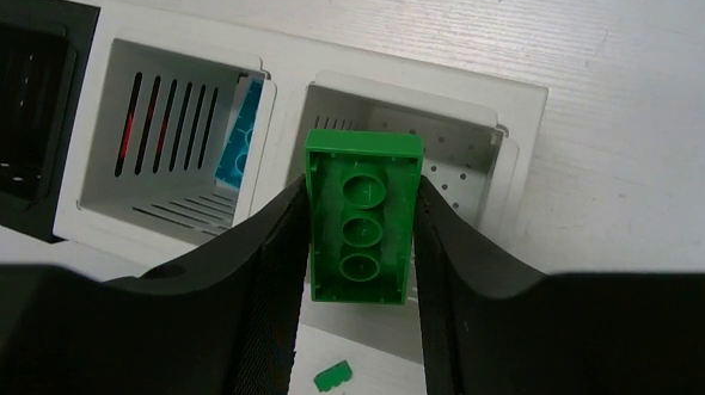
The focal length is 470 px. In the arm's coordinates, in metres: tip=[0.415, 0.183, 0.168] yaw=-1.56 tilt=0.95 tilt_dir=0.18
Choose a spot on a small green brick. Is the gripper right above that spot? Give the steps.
Small green brick: pixel (333, 376)
Spot straight below the gripper: (362, 187)
Gap right in the image ≈ -0.061 m
Gap up in the image ≈ -0.134 m
Image right, in the arm's axes = (cos(yaw), sin(yaw)) = (cos(-1.56), sin(-1.56)) = (0.011, -1.000)
Image up, in the arm's axes = (-sin(yaw), cos(yaw)) = (1.000, 0.011)
Move = gap right × image right + gap up × image up = -0.061 × (0.011, -1.000) + (-0.134) × (1.000, 0.011) = (-0.135, 0.060) m
Target = tip + move = (0.415, 0.183) + (-0.135, 0.060) = (0.280, 0.243) m
Length of the move = √((-0.135)² + 0.060²) = 0.148 m
Lined up (within 0.02 m)? 0.148 ≥ 0.02, so no
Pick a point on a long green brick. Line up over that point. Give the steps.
Long green brick: pixel (362, 215)
Spot straight below the gripper: (362, 187)
Gap right in the image ≈ 0.005 m
Gap up in the image ≈ -0.007 m
Image right, in the arm's axes = (cos(yaw), sin(yaw)) = (cos(-1.56), sin(-1.56)) = (0.011, -1.000)
Image up, in the arm's axes = (-sin(yaw), cos(yaw)) = (1.000, 0.011)
Move = gap right × image right + gap up × image up = 0.005 × (0.011, -1.000) + (-0.007) × (1.000, 0.011) = (-0.007, -0.005) m
Target = tip + move = (0.415, 0.183) + (-0.007, -0.005) = (0.408, 0.178) m
Length of the move = √((-0.007)² + (-0.005)²) = 0.009 m
Lined up before moving (within 0.02 m)? 0.009 < 0.02, so yes
